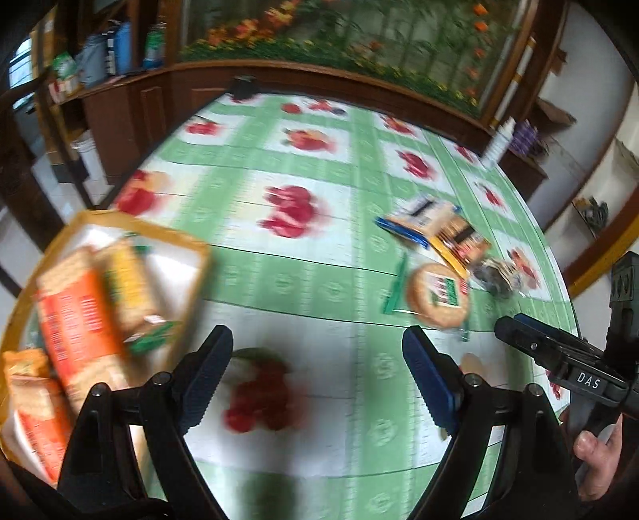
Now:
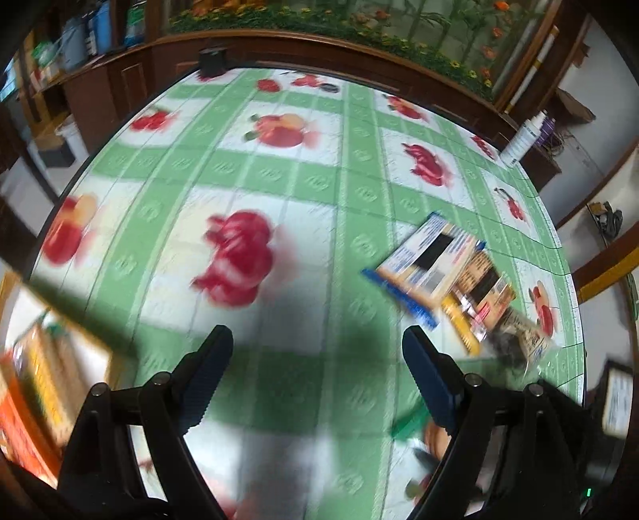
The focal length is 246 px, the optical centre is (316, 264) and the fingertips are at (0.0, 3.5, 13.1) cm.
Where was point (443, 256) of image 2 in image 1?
[429, 210]
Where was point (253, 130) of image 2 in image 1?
[287, 139]
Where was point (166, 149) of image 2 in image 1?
[221, 147]
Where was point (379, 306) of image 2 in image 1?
[388, 241]
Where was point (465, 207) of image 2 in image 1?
[448, 193]
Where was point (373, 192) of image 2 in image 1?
[377, 180]
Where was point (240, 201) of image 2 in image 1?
[287, 180]
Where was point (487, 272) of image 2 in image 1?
[466, 228]
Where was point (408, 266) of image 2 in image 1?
[407, 215]
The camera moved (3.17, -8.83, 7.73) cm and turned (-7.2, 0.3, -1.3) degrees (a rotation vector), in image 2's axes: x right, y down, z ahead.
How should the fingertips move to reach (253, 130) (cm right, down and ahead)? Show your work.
Same point in image 1: (287, 139)
Lens distortion: too large to triangulate
Depth by eye: about 26.0 cm
Right of the camera: about -7.6 cm
Down from the camera: about -16.2 cm
Offset = (right, down, depth) - fingertips = (-7.6, -16.2, 26.0) - (0.0, 3.5, 13.1) = (-7.6, -19.7, 12.9) cm
Is that point where the fingertips would close? no
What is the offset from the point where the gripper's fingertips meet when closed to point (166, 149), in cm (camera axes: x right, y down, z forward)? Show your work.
Same point in image 1: (221, 147)
Lens distortion: too large to triangulate
Depth by eye: about 22.3 cm
Right of the camera: about -17.3 cm
Down from the camera: about -13.2 cm
Offset = (right, down, depth) - fingertips = (-17.3, -13.2, 22.3) - (0.0, 3.5, 13.1) = (-17.3, -16.7, 9.2) cm
Is that point where the fingertips would close? no
